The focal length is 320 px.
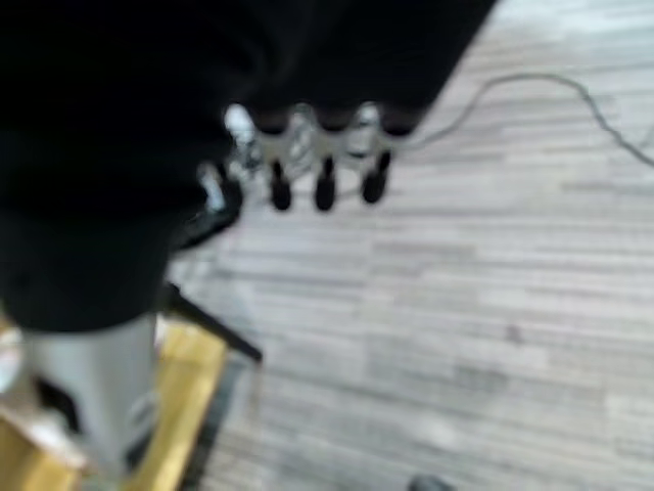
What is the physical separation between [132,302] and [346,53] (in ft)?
0.274

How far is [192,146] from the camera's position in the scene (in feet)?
0.219

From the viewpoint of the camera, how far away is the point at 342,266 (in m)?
0.758

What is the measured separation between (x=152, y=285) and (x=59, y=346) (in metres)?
0.030

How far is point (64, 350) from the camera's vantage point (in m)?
0.088

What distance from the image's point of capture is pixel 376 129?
0.123m

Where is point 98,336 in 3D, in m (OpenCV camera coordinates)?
(-0.057, 0.020, 0.087)

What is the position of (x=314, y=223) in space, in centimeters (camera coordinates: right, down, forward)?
(0.8, -10.1, 85.6)

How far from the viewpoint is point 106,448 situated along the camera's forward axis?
0.397ft

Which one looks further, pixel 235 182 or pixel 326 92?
pixel 235 182

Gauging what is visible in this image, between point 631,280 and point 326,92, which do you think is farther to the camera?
point 631,280

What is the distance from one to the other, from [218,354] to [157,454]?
6.92 inches

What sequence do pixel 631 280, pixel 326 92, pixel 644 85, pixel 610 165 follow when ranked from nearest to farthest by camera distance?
pixel 326 92
pixel 631 280
pixel 610 165
pixel 644 85

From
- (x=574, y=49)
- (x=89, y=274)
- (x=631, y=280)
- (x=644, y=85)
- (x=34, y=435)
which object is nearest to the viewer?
(x=89, y=274)

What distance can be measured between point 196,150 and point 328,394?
2.012 feet

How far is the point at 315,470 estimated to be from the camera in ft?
1.808

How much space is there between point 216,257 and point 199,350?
34.1 centimetres

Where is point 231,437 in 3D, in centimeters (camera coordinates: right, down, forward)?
(-15.4, 33.9, 62.3)

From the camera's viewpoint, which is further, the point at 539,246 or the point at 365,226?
the point at 365,226

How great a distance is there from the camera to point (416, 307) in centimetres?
65.1

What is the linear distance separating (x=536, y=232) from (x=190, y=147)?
30.11 inches

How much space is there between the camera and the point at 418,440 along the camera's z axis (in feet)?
1.736

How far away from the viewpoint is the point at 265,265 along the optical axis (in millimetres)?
830
